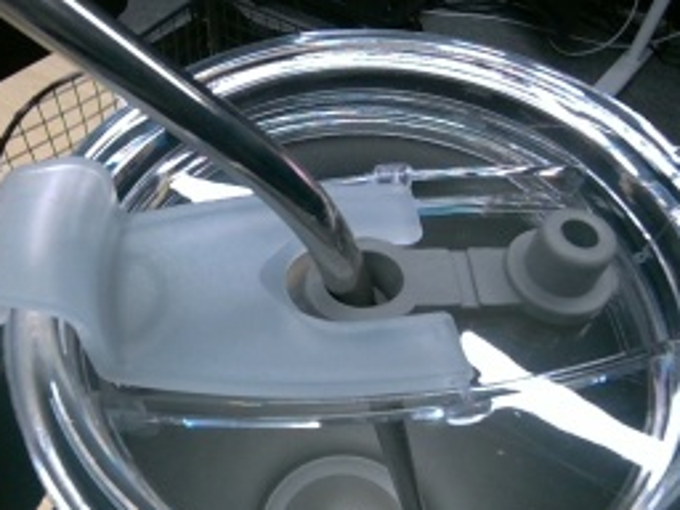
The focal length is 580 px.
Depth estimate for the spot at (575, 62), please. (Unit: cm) Roughly 174.3 centimeters.
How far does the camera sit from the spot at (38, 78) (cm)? That's 58.7 centimeters.
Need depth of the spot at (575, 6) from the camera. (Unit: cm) It's about 169.2 centimeters away.
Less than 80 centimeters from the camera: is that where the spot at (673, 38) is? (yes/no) no
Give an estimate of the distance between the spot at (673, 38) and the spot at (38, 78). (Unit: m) approx 1.955 meters
